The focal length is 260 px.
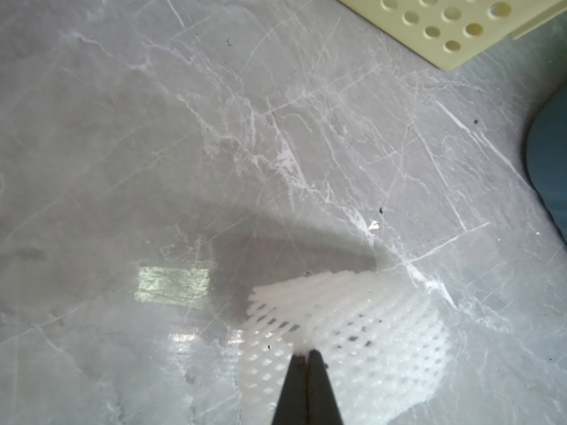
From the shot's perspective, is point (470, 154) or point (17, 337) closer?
point (17, 337)

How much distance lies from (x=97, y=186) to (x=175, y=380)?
0.109 meters

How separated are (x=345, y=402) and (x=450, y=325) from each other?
0.123m

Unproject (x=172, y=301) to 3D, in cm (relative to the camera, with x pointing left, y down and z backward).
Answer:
(6.2, 4.7, -15.5)

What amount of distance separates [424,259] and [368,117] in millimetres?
98

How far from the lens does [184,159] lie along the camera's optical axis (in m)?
0.155

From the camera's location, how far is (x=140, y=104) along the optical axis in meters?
0.152

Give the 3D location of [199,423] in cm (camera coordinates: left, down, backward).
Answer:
(4.8, 11.5, -15.7)

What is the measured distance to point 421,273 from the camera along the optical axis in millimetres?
172

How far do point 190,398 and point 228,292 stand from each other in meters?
0.061

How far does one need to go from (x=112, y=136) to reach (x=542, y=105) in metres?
0.289

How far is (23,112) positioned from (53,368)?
12.4 centimetres

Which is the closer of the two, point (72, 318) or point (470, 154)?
point (72, 318)

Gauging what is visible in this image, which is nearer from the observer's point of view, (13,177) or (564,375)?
(13,177)

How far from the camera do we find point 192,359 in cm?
15.6

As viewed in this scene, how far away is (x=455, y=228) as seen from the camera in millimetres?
175

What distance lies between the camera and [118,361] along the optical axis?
0.499 ft

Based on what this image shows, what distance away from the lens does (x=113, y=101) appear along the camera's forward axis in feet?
0.493

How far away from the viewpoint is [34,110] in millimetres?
146

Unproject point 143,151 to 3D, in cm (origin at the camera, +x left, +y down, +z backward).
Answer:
(7.5, -3.1, -15.2)

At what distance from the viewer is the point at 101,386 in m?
0.151
